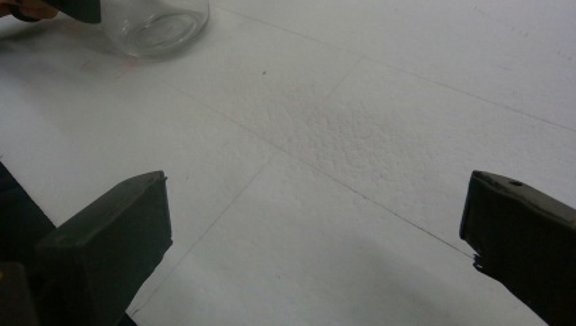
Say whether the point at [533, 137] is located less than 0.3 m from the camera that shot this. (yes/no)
yes

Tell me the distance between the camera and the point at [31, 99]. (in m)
0.224 m

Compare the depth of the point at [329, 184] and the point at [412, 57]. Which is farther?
the point at [412, 57]

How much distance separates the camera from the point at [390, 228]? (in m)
0.140 m

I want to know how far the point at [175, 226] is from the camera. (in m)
0.155 m

